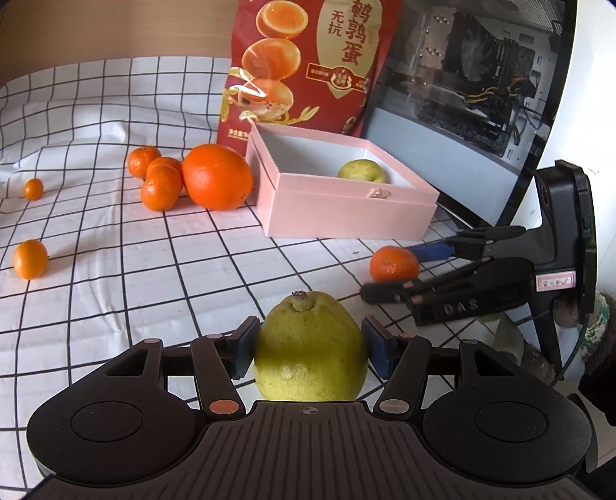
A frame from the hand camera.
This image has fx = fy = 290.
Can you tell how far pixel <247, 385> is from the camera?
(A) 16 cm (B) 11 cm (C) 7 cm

(A)

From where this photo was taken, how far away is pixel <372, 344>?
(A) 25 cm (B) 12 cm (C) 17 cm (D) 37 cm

(B)

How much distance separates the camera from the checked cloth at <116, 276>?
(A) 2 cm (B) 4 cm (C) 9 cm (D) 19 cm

(D)

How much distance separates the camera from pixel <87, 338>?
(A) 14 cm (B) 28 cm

(A)

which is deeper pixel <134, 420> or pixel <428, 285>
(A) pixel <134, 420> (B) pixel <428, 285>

(B)

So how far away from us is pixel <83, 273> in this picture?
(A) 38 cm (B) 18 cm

(B)

